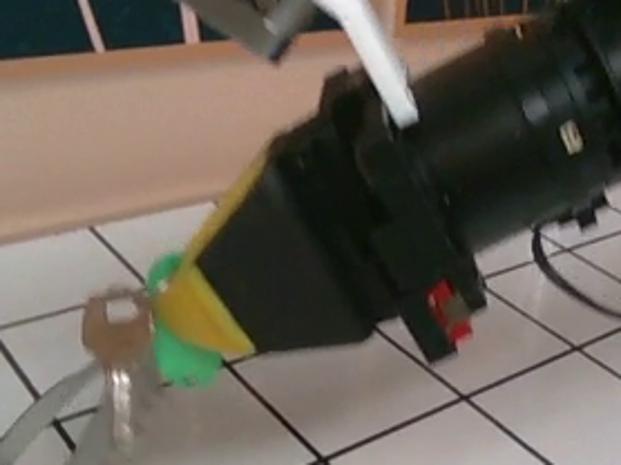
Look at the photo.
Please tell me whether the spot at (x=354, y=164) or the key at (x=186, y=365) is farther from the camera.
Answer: the key at (x=186, y=365)
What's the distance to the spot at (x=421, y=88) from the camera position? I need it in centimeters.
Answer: 25.6 centimeters
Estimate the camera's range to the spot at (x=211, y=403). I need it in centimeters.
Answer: 49.5 centimeters
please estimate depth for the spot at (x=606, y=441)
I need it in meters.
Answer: 0.472 meters
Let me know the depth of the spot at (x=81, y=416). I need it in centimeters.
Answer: 48.3 centimeters
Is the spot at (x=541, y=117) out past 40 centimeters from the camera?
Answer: no
